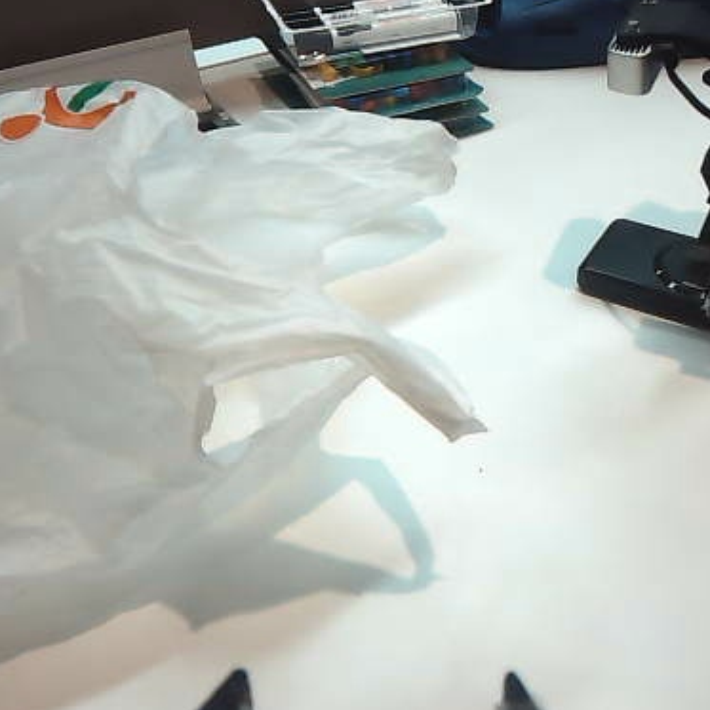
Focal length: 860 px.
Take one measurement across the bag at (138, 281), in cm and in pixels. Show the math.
Physical size ≈ 18.6 cm
Edges: (121, 81), (162, 548)
Apparent size = sqrt((162 - 121)^2 + (548 - 81)^2) = 469 px
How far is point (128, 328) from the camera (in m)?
0.279
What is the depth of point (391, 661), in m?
0.355
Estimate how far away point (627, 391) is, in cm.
47.5
